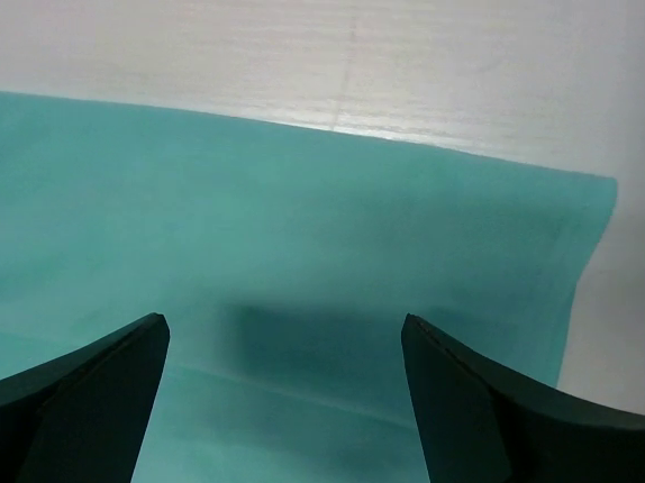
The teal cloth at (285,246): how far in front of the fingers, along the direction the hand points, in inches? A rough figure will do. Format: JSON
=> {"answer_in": 2}
